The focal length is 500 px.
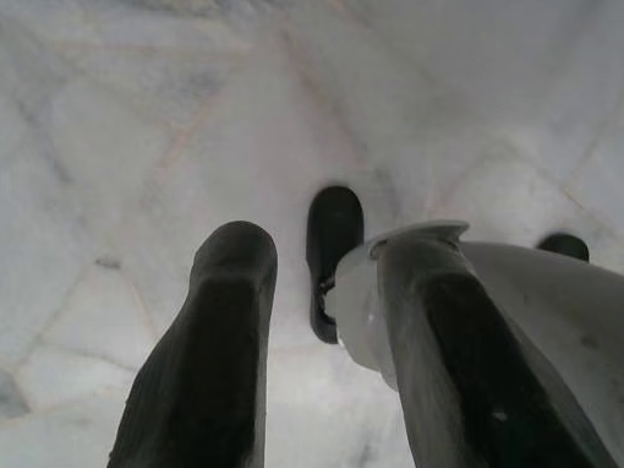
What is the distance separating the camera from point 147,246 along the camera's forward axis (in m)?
0.612

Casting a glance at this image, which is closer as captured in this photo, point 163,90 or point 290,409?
point 163,90

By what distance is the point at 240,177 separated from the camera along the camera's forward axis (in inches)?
23.86

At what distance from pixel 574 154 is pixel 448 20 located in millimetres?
230

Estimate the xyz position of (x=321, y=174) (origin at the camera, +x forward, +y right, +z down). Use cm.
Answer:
(61.1, 1.1, -7.4)

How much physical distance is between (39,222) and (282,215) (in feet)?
1.008

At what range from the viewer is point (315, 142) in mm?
605

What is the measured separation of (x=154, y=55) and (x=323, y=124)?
22.2 centimetres

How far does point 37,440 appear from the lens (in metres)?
0.636

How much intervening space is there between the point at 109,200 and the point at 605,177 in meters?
0.624

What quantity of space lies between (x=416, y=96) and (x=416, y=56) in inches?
1.84

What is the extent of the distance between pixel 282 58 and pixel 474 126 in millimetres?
251

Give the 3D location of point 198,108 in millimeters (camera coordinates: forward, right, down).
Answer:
(594, -139, -154)

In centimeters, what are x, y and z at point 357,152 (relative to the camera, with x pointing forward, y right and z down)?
(60.9, 5.6, -10.1)

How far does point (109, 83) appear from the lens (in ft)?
1.925

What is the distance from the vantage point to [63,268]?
0.612 m

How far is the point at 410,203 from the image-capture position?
2.034 feet

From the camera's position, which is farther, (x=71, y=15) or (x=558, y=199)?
(x=558, y=199)

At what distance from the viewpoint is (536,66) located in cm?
60.3

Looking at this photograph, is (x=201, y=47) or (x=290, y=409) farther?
(x=290, y=409)

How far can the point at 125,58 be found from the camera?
0.584 meters
